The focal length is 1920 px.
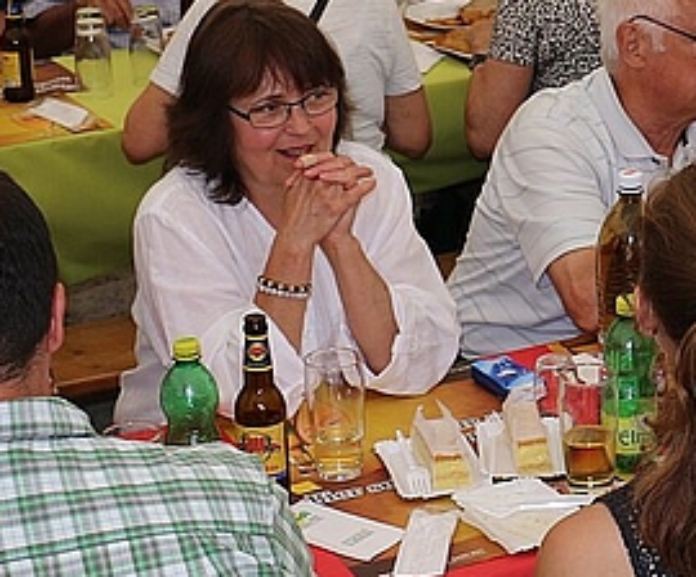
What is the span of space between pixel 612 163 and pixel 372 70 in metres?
0.86

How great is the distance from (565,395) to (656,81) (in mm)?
908

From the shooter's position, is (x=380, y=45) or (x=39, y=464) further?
(x=380, y=45)

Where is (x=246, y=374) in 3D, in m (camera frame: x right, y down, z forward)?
(-0.14, 0.11, 2.57)

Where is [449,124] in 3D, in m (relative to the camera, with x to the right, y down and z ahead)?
(0.24, -0.39, 4.60)

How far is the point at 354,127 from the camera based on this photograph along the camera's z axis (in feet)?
13.7

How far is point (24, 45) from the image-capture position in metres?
4.33

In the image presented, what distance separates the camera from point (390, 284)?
3.09m

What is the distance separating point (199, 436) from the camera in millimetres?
2596

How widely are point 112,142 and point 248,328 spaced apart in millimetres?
1650

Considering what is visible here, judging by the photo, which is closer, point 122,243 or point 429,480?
point 429,480

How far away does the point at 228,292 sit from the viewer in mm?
2992

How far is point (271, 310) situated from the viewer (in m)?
2.93

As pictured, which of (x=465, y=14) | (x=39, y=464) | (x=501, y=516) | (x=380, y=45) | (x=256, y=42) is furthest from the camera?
(x=465, y=14)

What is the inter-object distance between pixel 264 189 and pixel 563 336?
0.69 m

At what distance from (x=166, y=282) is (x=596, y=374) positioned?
68 centimetres

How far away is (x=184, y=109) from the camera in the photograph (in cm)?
302

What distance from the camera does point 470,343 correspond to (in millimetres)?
3523

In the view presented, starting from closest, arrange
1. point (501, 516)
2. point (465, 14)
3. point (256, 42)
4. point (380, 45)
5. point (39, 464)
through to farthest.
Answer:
point (39, 464) < point (501, 516) < point (256, 42) < point (380, 45) < point (465, 14)

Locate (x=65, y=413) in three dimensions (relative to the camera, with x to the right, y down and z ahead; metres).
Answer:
(-0.25, 0.11, 1.68)

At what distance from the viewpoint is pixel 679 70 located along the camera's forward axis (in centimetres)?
337

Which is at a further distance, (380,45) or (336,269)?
(380,45)

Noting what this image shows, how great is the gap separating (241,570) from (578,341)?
150 centimetres
